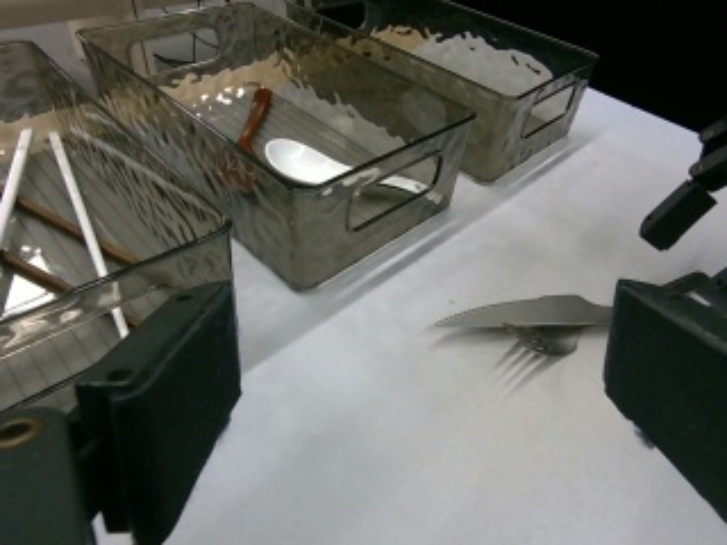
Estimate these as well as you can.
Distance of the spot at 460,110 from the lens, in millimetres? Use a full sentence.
The spot at 460,110 has a depth from the camera of 330 millimetres.
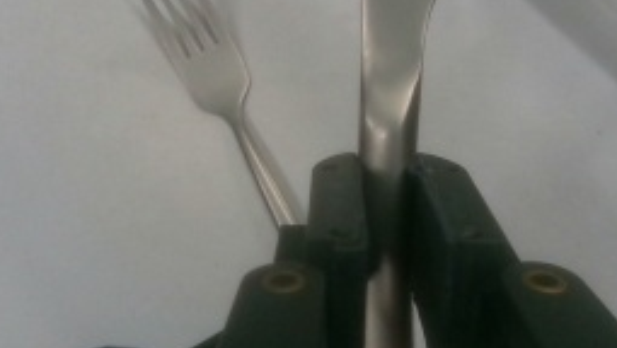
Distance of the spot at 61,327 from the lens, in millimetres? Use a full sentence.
The spot at 61,327 has a depth from the camera of 189 millimetres.
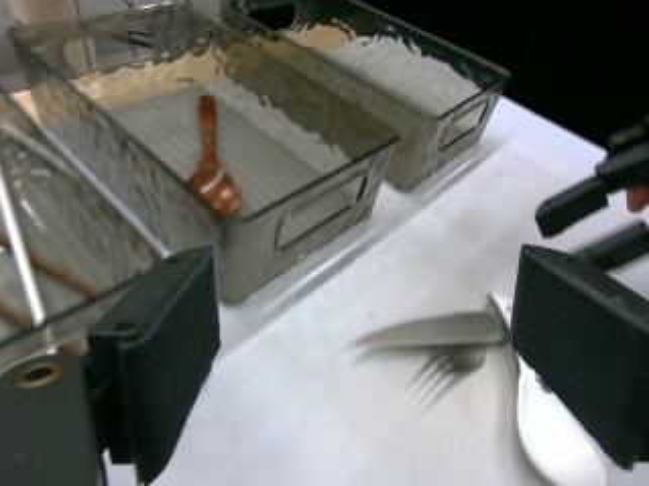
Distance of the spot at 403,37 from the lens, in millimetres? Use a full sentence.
The spot at 403,37 has a depth from the camera of 481 millimetres.
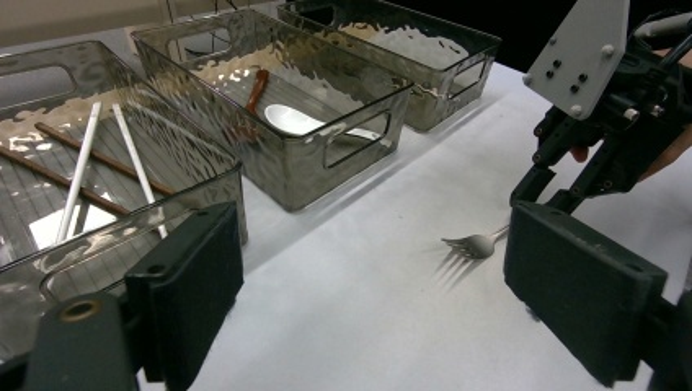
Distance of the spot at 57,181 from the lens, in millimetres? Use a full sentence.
The spot at 57,181 has a depth from the camera of 297 millimetres.
